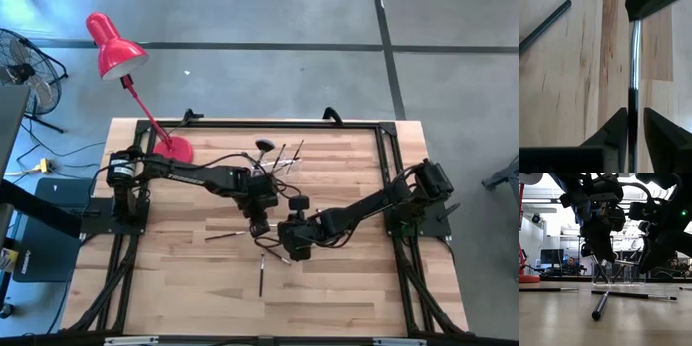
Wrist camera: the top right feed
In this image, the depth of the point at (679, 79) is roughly 18 centimeters.
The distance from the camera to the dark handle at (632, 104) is 9 centimeters.
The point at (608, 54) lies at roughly 15 centimeters from the camera.
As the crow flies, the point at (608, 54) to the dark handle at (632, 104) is 8 centimeters.
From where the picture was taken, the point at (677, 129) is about 7 centimeters away.
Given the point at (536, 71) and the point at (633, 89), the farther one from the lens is the point at (536, 71).
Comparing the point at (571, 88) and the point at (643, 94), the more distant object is the point at (643, 94).
